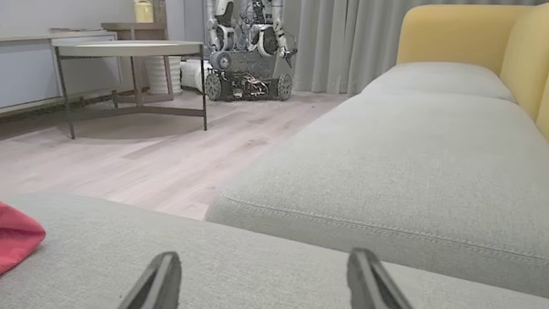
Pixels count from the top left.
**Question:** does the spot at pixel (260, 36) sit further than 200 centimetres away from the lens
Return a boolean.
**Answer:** true

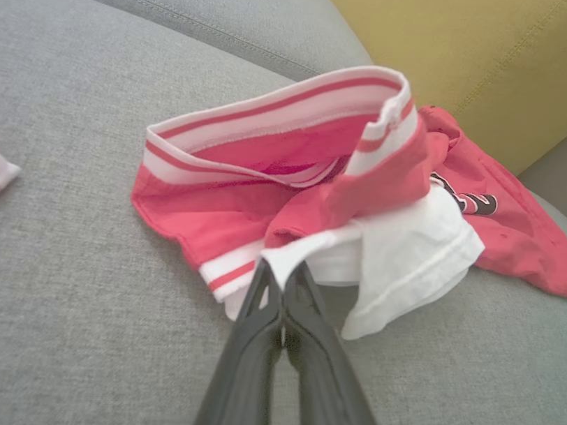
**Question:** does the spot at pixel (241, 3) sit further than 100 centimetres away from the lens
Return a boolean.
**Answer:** false

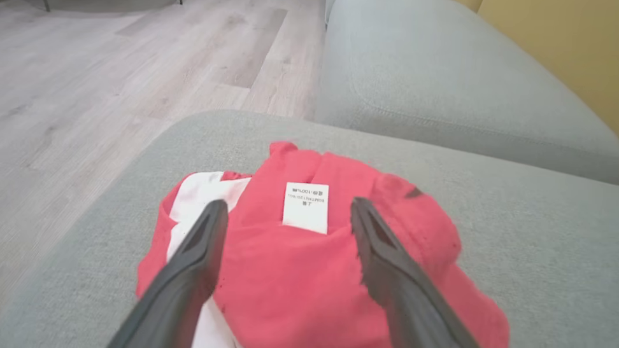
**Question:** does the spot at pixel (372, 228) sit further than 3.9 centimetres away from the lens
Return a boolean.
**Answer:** true

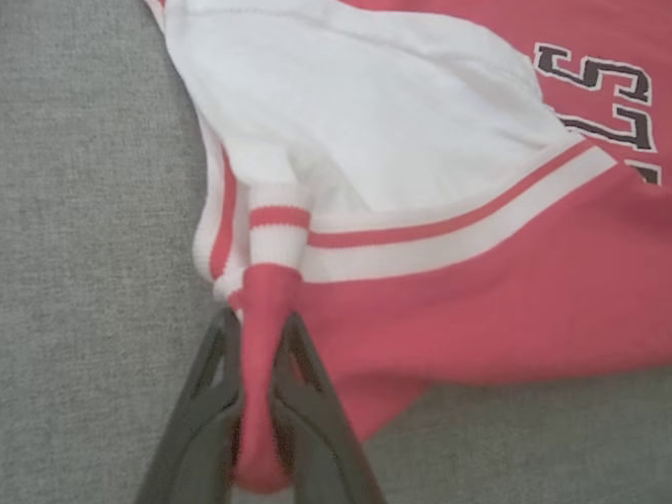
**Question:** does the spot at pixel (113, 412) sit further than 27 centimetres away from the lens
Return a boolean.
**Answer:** false

